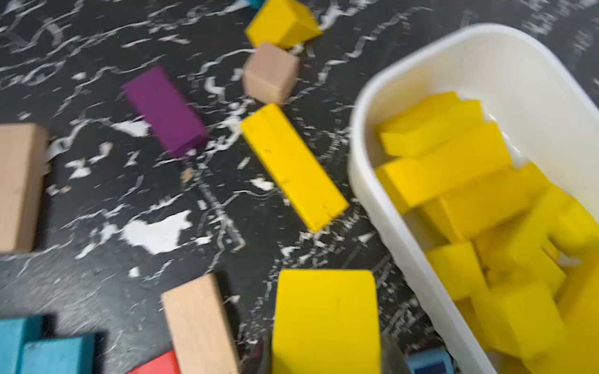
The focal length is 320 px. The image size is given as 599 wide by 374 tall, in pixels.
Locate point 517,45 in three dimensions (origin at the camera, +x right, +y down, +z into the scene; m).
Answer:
(0.150, -0.091, 0.200)

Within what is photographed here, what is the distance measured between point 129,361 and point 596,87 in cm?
43.0

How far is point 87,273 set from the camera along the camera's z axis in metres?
0.213

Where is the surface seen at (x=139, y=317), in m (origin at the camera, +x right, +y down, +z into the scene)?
(-0.096, 0.074, 0.209)

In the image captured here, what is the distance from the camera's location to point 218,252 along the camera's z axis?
0.219 m

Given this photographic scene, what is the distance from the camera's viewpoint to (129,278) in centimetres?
21.3

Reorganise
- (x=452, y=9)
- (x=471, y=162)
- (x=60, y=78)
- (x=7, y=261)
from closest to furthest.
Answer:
(x=471, y=162)
(x=7, y=261)
(x=60, y=78)
(x=452, y=9)

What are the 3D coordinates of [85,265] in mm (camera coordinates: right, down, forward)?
(-132, 45, 214)

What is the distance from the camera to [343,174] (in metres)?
0.238

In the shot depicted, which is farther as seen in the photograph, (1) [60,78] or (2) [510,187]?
(1) [60,78]

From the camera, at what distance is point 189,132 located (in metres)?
0.221

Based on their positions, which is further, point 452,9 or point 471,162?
point 452,9

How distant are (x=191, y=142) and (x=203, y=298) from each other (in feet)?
0.312

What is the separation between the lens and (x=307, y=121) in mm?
245

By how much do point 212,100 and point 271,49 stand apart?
58 mm

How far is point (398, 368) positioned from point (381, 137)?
0.515ft

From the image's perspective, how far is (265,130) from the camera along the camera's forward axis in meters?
0.226

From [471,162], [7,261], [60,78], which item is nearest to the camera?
[471,162]

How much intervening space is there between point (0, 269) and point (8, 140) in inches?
2.87

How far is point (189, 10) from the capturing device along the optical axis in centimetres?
26.1

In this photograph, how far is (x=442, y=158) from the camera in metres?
0.191

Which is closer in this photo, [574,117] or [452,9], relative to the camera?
[574,117]

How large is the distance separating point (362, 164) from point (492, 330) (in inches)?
4.73
